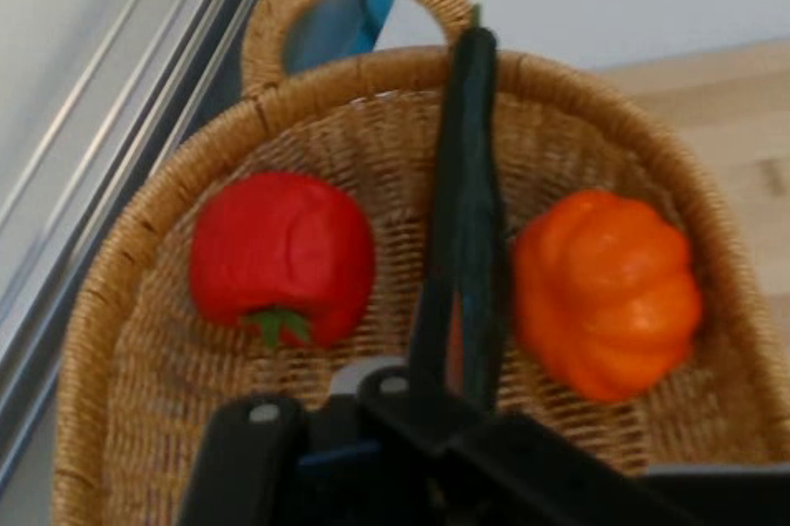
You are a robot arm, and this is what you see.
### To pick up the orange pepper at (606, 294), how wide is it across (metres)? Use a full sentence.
Edge to edge, the orange pepper at (606, 294) spans 0.077m.

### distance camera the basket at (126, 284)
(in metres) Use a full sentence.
From the lens, the basket at (126, 284) is about 0.408m away.

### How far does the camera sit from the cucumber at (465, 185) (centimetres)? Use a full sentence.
The cucumber at (465, 185) sits 39.7cm from the camera.

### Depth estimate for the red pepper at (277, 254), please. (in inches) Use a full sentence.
The distance between the lens and the red pepper at (277, 254) is 15.6in.

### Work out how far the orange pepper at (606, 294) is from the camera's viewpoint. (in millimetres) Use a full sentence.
From where the picture was taken, the orange pepper at (606, 294) is about 366mm away.

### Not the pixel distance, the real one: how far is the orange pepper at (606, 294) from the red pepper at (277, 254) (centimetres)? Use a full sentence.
Measured in 3D, the distance from the orange pepper at (606, 294) to the red pepper at (277, 254) is 13.0cm.

